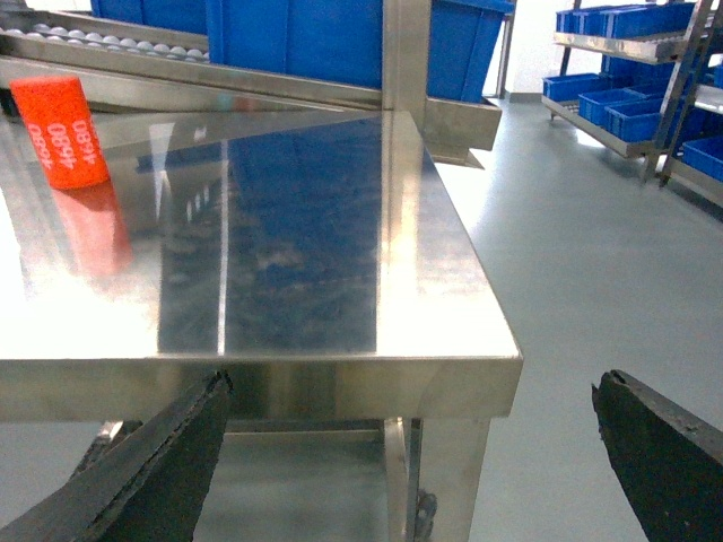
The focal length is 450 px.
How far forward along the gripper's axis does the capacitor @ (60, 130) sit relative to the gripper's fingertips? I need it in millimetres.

About 288mm.

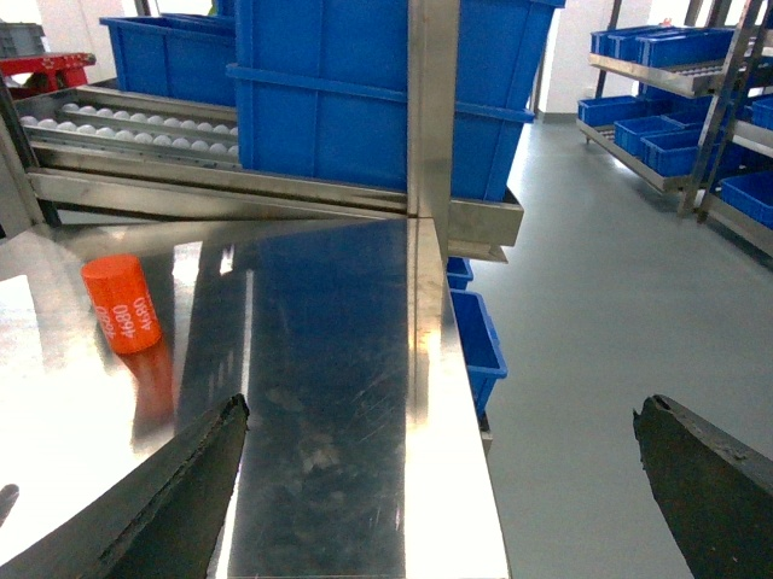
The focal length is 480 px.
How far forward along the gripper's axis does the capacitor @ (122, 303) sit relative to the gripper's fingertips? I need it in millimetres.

About 288mm.

